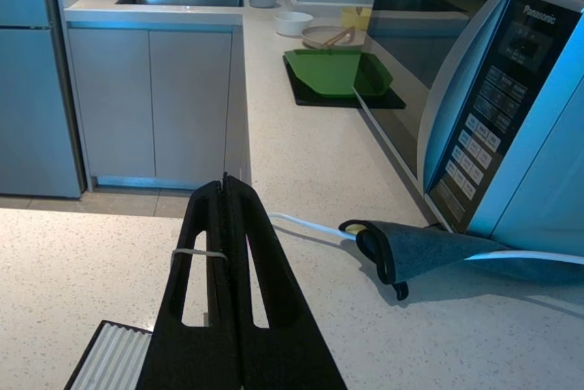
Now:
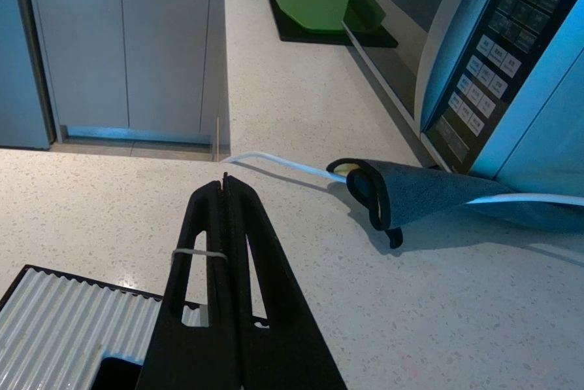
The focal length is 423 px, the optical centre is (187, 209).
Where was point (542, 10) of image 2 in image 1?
[513, 99]
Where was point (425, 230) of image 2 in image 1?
[429, 283]
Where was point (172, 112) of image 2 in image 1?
[197, 162]
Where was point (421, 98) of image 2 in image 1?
[422, 163]
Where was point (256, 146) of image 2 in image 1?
[275, 207]
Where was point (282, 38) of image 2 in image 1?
[298, 102]
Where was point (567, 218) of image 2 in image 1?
[561, 272]
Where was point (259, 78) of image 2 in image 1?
[278, 141]
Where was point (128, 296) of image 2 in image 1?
hidden
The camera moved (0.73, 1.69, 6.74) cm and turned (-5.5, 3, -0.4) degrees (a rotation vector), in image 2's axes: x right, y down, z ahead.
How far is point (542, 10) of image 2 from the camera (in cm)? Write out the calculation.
In image 1: (513, 99)
Lens distortion: too large to triangulate
Depth by eye: about 32.9 cm
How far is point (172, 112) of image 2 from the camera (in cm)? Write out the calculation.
In image 1: (197, 162)
Lens distortion: small
Corrected for the turn = (197, 162) rotated by (5.5, -3, 0.4) degrees = (175, 120)
Shift in y = 120 - 112 = 8 px, too small to triangulate
Depth by eye: about 155.2 cm
